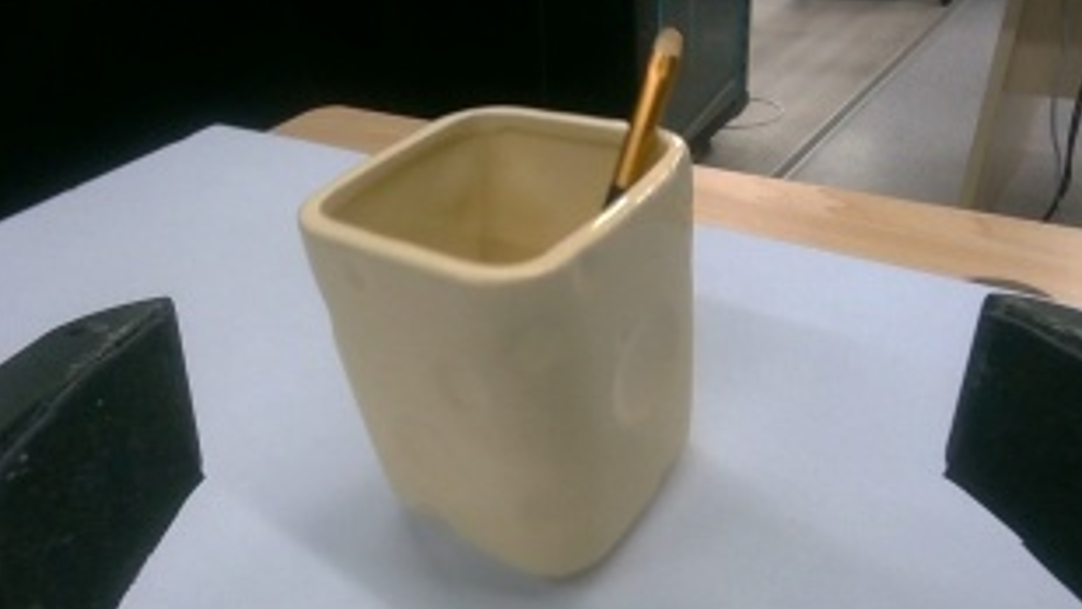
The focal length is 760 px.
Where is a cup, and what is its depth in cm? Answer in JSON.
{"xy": [505, 285], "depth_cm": 16.1}
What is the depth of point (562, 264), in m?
0.162
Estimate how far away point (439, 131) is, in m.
0.228
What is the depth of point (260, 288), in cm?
39.5
